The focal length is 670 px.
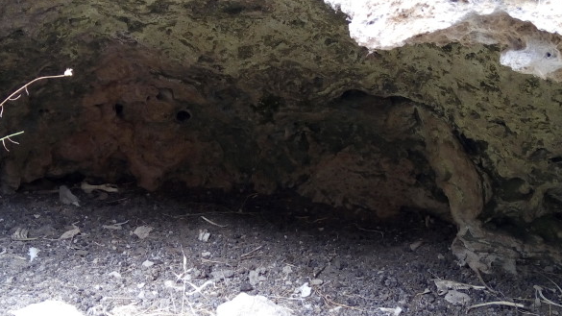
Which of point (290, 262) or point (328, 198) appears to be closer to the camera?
point (290, 262)

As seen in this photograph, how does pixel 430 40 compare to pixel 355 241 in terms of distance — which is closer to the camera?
pixel 430 40

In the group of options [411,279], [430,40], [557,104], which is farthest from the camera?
[411,279]

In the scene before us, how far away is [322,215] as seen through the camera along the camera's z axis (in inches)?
115

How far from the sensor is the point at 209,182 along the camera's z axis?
3.10 metres

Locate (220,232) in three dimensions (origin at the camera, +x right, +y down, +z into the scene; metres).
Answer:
(-0.24, 0.29, 2.59)

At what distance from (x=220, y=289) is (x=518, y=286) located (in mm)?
1015

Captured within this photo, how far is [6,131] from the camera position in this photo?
8.68 feet

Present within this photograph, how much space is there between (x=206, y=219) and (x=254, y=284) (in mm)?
614

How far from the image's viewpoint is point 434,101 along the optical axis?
240 cm

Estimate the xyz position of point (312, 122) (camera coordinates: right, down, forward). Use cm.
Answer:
(13, -15, 287)

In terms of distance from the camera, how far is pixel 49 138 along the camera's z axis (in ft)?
9.35

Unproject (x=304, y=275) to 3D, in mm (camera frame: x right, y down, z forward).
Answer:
(76, 397, 2280)

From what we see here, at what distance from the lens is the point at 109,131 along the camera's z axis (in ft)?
9.78

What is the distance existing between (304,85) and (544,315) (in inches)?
45.8

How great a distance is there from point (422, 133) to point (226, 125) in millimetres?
861

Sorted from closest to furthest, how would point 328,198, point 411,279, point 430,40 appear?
point 430,40 < point 411,279 < point 328,198

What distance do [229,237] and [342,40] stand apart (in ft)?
2.79

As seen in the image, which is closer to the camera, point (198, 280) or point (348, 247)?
point (198, 280)

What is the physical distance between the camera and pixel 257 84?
8.74ft

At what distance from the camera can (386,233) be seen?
2.76 metres

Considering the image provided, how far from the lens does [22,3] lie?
2.16 metres

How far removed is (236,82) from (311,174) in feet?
1.96
